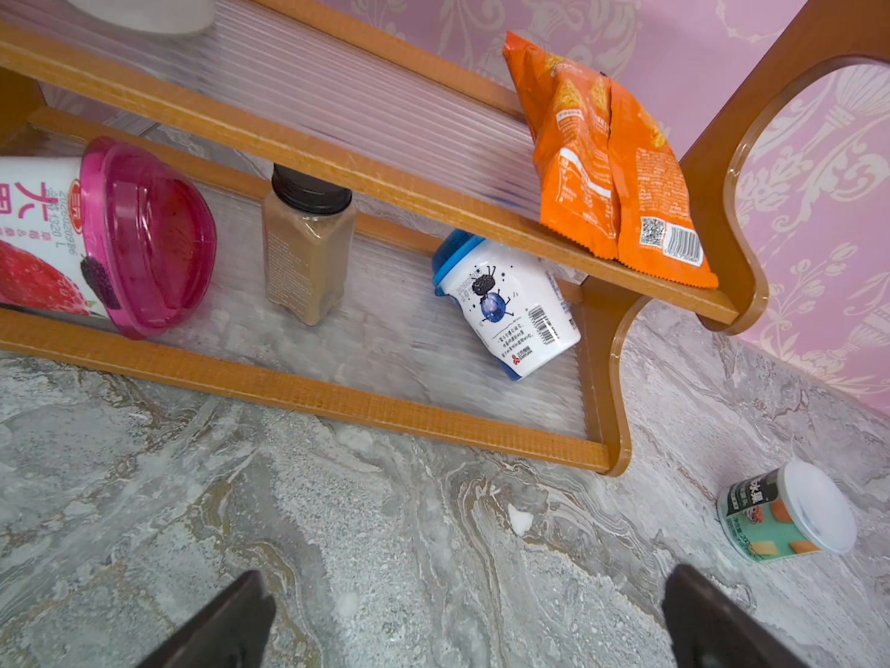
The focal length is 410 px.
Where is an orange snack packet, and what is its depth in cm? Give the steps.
Pixel: (564, 94)
Edge pixels: (553, 54), (598, 256)
Apparent size = sqrt((598 - 553)^2 + (256 - 54)^2) = 207 px
Actual size: about 11.4 cm
Depth = focal length * actual size / apparent size = 410 * 11.4 / 207 = 22.6 cm
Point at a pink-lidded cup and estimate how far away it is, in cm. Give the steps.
Pixel: (87, 235)
Edge pixels: (30, 307), (66, 157)
Apparent size = sqrt((66 - 30)^2 + (307 - 157)^2) = 154 px
Actual size: about 7.8 cm
Depth = focal length * actual size / apparent size = 410 * 7.8 / 154 = 20.8 cm
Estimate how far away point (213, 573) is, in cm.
21.3
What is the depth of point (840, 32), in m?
0.218
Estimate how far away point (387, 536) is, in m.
0.255
